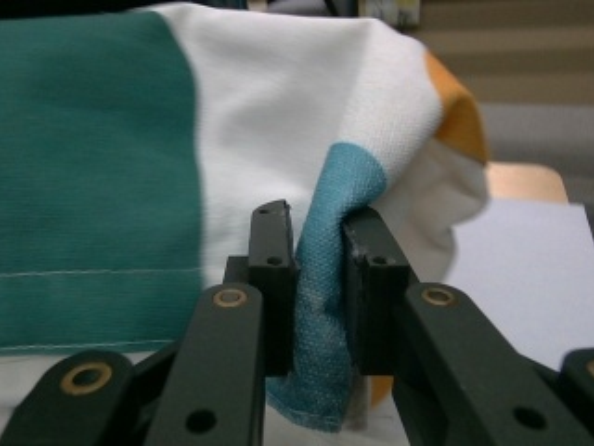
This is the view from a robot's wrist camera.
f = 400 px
Along the viewing direction, how far away is the point at <442, 183>? -> 143 millimeters or so.
Along the viewing direction, how far away is the point at <201, 95>? -> 172 millimeters or so.
Along the viewing direction, how far away is the bag at <327, 279>? -> 94 millimeters or so.
Along the viewing direction, how far away is the point at <349, 155>? -> 105 millimeters or so.
Along the viewing direction, how far away is the point at <86, 279>? -> 158 millimeters or so.
